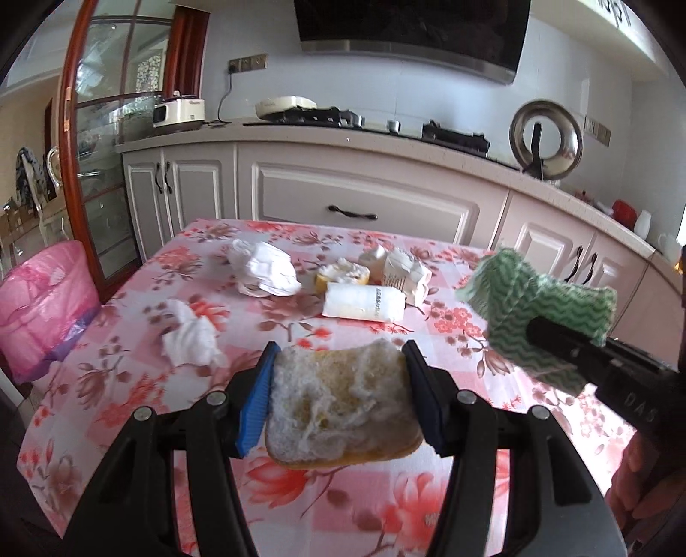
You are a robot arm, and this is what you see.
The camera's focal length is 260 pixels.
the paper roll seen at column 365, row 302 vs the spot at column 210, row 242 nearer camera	paper roll seen at column 365, row 302
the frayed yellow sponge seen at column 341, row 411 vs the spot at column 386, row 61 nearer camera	frayed yellow sponge seen at column 341, row 411
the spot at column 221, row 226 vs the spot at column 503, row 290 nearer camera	spot at column 503, row 290
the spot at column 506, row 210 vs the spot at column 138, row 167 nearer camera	spot at column 506, row 210
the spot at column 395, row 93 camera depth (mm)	879
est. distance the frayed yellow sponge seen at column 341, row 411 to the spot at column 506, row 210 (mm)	613
